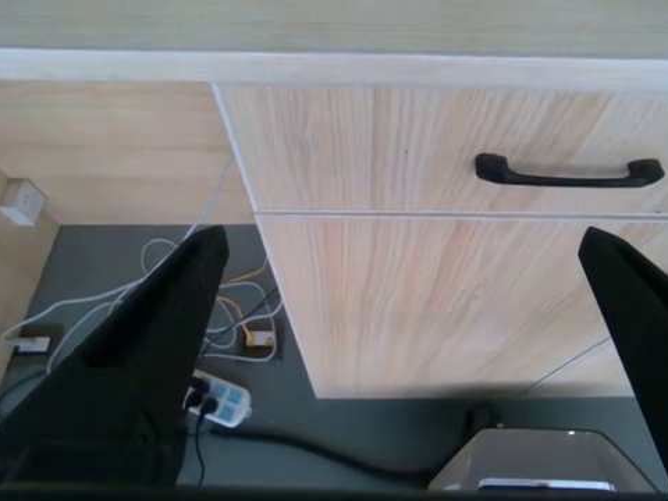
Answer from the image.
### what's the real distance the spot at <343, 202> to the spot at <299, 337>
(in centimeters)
32 cm

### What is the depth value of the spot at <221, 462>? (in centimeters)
96 cm

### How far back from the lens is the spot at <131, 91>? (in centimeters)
85 cm

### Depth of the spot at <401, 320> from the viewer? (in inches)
22 in

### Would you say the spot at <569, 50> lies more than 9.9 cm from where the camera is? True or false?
true

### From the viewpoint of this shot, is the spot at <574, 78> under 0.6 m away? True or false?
true

